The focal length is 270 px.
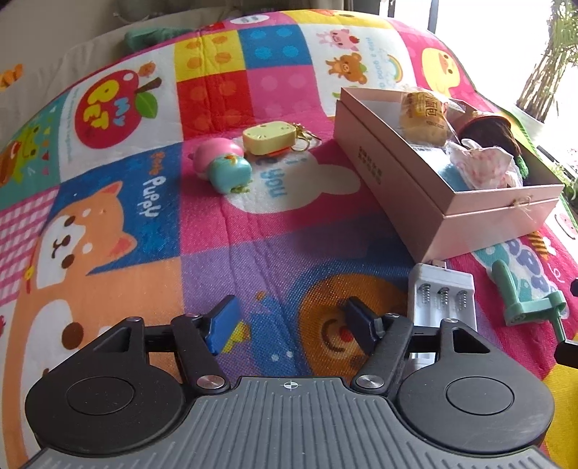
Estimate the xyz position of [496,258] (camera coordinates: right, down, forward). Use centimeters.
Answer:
(18.4, 1.9, 18.9)

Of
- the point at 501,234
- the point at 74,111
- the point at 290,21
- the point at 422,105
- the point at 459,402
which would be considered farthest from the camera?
the point at 290,21

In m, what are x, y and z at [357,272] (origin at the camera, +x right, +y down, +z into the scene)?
(0.046, 0.024, 0.183)

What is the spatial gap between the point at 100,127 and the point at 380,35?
485 mm

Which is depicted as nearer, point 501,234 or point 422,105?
point 501,234

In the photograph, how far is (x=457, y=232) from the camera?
0.536 feet

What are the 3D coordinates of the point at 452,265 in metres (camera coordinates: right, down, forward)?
(0.128, 0.022, 0.186)

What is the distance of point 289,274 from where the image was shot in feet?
0.600

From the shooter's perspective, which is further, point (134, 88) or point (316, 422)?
point (134, 88)

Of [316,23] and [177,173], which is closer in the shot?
[177,173]

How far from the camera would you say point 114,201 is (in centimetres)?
23.6

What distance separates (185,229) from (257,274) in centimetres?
7.6

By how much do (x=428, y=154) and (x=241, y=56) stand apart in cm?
29.1

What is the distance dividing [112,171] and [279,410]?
0.338 metres

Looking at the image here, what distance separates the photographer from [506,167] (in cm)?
15.6

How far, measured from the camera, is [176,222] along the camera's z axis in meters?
0.215

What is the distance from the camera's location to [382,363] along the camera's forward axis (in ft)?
0.217

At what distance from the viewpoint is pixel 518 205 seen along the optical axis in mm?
160

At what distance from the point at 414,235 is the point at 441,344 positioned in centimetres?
12.5

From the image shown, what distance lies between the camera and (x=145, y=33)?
59.2cm

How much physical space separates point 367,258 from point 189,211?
0.502ft

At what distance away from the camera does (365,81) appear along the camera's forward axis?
37.1cm

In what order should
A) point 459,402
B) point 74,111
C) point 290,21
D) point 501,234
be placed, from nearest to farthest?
point 459,402, point 501,234, point 74,111, point 290,21
